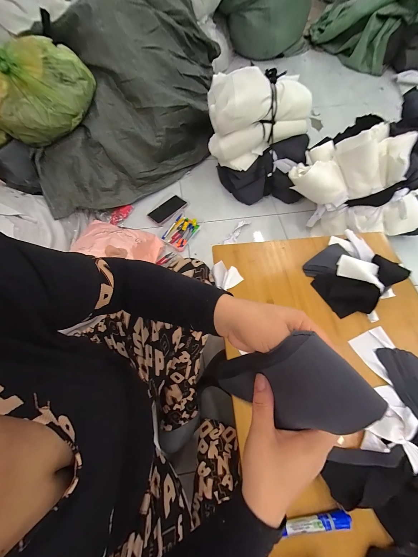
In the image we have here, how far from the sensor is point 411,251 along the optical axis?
2.771 feet

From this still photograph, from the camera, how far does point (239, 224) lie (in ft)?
2.909

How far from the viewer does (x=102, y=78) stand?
87.3cm

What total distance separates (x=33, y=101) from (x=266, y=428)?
109.5 cm

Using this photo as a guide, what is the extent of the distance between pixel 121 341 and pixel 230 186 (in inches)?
32.40

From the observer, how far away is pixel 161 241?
2.761 feet

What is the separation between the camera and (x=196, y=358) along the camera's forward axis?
1.617 feet

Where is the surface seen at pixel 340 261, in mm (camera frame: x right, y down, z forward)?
(320, -41, 529)

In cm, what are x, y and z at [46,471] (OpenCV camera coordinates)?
(-14.6, 17.3, 19.5)

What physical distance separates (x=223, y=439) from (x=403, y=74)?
236.0cm

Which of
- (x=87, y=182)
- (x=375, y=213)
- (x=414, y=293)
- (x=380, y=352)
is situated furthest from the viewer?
(x=87, y=182)

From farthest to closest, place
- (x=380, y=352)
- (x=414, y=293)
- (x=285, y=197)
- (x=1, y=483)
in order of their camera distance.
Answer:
1. (x=285, y=197)
2. (x=414, y=293)
3. (x=380, y=352)
4. (x=1, y=483)

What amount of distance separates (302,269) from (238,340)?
40.2 cm

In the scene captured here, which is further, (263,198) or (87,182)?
(263,198)

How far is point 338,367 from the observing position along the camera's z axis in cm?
17.5

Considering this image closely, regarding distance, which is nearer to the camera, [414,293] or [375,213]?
[414,293]

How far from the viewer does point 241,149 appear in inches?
33.02

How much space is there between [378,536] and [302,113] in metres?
1.083

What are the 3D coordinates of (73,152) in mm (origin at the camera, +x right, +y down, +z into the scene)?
(-505, -469, 811)

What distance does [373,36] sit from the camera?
143.6cm

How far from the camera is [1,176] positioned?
809mm

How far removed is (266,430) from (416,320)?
0.535 metres

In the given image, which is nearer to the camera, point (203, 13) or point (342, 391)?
point (342, 391)
